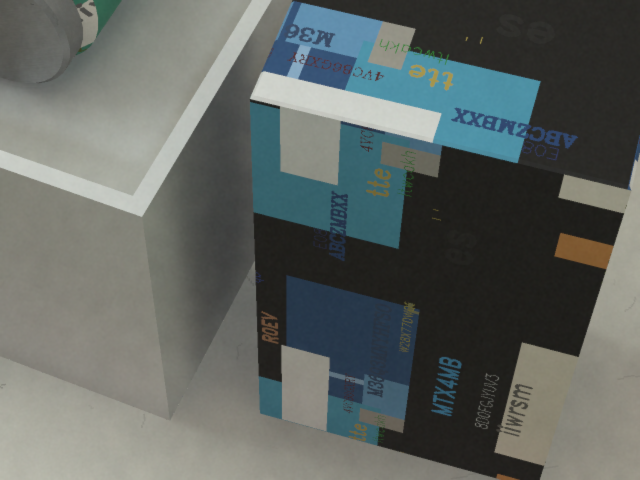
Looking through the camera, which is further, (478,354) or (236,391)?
(236,391)

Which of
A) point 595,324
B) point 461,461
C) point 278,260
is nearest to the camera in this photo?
point 278,260

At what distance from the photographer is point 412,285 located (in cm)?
41.9

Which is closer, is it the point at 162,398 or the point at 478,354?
the point at 478,354

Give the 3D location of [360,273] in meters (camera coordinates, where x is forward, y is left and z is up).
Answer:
(0.422, -0.012, -0.010)

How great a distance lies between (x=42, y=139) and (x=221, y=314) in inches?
4.37

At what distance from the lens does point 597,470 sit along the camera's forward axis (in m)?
0.500

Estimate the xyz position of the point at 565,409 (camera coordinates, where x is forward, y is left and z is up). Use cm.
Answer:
(51.4, -8.7, -6.0)

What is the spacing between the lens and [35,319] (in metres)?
0.488

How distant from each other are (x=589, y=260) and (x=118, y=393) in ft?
0.633

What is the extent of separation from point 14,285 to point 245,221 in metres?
0.087

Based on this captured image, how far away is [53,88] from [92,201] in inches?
7.46

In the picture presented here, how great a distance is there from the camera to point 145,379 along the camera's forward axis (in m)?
0.490

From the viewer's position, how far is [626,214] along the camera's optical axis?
564 millimetres

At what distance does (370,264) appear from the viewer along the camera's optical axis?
41.7 centimetres

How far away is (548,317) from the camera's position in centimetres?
41.2

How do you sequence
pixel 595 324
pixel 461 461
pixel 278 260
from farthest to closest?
1. pixel 595 324
2. pixel 461 461
3. pixel 278 260

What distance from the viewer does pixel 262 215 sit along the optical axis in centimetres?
41.3

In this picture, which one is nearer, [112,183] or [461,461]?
[461,461]

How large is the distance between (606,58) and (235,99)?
5.00 inches

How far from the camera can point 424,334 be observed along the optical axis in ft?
1.436

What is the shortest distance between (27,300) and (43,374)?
4.8 centimetres

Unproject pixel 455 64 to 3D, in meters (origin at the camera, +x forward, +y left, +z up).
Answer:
(0.380, -0.035, 0.046)
